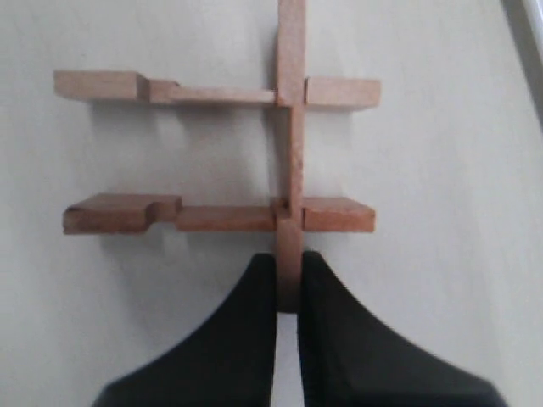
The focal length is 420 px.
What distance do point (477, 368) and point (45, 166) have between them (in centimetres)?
15.3

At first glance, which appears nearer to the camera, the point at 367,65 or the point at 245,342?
the point at 245,342

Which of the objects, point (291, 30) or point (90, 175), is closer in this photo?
point (291, 30)

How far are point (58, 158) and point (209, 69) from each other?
5.1 centimetres

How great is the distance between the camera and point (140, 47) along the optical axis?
12.1 cm

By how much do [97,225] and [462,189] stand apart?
110 mm

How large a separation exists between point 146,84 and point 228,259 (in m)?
0.058

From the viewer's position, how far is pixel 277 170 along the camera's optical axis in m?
0.129

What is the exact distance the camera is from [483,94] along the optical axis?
0.134m

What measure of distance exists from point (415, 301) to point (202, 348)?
0.092 meters

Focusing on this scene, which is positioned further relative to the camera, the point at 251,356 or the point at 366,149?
the point at 366,149

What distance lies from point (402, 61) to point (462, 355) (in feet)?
0.327

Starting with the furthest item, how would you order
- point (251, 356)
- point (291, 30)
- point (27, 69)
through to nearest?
point (27, 69) → point (291, 30) → point (251, 356)

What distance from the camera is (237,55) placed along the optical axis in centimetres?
12.4

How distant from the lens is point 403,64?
0.426 feet

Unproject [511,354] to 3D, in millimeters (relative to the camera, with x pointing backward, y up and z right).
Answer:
(-144, -58, 82)

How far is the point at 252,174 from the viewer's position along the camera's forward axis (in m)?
0.128

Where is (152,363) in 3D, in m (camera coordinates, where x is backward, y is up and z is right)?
(-0.064, -0.027, -0.018)

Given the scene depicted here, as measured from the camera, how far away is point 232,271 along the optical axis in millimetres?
131

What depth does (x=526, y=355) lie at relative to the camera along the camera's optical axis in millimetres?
145

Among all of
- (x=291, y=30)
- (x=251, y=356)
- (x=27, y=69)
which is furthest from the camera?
(x=27, y=69)

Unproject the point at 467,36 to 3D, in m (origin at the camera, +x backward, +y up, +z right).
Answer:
(-0.131, 0.047, 0.061)

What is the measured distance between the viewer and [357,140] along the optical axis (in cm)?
13.1
